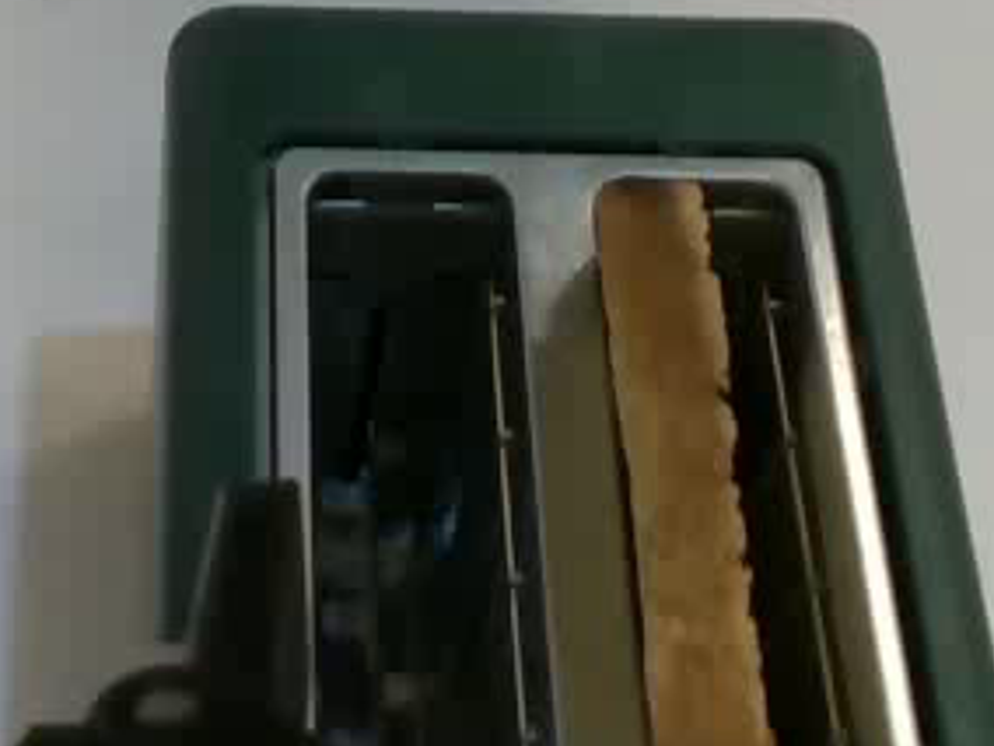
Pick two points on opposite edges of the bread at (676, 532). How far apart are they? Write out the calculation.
Physical size ≈ 1.4 cm
Opposite edges: (633, 537), (745, 526)
Size in pixels = √((745 − 633)² + (537 − 526)²) = 113 px
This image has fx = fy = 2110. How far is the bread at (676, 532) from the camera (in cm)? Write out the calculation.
Distance from the camera = focal length × physical size / size in pixels = 2110 × 1.4 / 113 = 26.1 cm
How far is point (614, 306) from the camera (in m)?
0.29
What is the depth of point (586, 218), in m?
0.35
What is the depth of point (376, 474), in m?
0.42
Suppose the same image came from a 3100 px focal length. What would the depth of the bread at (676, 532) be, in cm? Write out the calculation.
Distance from the camera = focal length × physical size / size in pixels = 3100 × 1.4 / 113 = 38.4 cm
